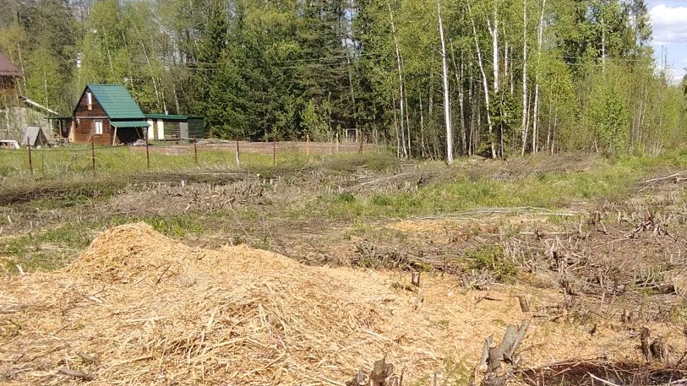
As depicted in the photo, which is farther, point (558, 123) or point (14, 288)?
point (558, 123)

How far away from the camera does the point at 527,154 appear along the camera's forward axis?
29975 millimetres

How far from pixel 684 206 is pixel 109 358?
1217cm

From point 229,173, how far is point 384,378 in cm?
1834

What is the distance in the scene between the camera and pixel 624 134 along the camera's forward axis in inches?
1267

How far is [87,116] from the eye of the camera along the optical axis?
46.6 metres

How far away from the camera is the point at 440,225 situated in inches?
548

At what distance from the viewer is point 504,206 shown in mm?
16371

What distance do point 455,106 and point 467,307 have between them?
1181 inches

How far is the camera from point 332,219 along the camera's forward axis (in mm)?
15500

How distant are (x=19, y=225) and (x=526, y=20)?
71.2 feet

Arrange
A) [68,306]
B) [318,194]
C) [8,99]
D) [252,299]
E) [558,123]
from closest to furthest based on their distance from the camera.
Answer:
[252,299], [68,306], [318,194], [558,123], [8,99]

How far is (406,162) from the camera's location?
2882cm

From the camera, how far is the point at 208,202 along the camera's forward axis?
1730 centimetres

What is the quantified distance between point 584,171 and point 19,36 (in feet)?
153

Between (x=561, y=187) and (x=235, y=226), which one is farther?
(x=561, y=187)

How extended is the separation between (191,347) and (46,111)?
45.2 meters

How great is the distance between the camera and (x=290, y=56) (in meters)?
44.5

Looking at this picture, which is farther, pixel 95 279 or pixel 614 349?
pixel 95 279

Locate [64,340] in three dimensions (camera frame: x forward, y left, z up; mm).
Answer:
(7179, 2530, -1368)

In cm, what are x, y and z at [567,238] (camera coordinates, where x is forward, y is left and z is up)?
(1083, -332, -67)

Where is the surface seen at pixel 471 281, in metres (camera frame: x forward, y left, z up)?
(9.09, -1.59, -1.09)

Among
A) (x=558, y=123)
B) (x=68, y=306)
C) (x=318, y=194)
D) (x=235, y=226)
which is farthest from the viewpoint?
(x=558, y=123)
